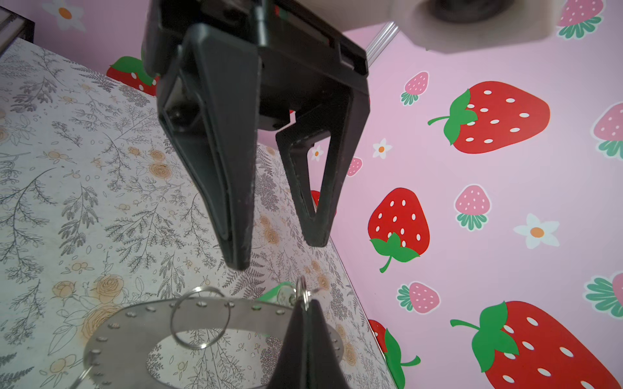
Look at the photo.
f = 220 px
Query: how far away is the spot at [127, 303] from the camera in this shot
Use a full sentence.
Result: From the lens, the spot at [127, 303] is about 277 millimeters away.
Query: Depth reading at the spot at [89, 329]? Use a full sentence.
Result: The spot at [89, 329] has a depth from the camera of 241 millimeters.
Query: Guess how far the spot at [92, 77] is from the lens. Use a full sentence.
Result: The range from the camera to the spot at [92, 77] is 463 millimeters.
